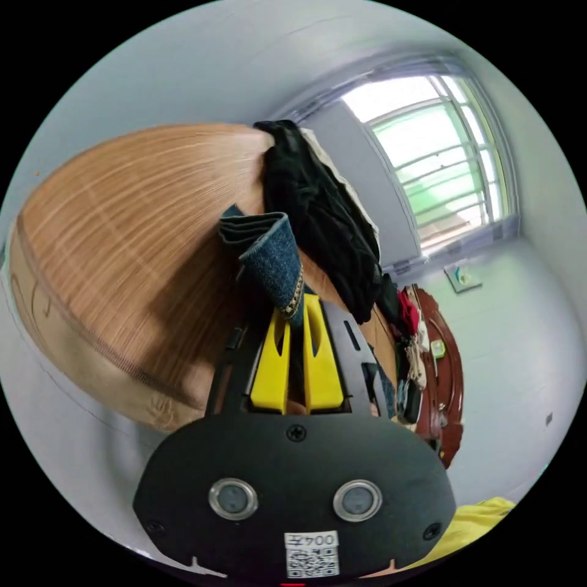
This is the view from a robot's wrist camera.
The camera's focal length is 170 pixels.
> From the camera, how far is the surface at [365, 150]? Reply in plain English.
1.67m.
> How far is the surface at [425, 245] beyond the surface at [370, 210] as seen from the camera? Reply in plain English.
Just about 0.38m.
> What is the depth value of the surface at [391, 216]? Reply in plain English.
That's 2.34m.
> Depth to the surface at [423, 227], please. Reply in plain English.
It's about 2.48m away.
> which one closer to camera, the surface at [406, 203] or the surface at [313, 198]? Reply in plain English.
The surface at [313, 198], by the look of it.
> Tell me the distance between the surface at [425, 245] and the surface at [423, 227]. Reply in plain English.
Around 0.39m.
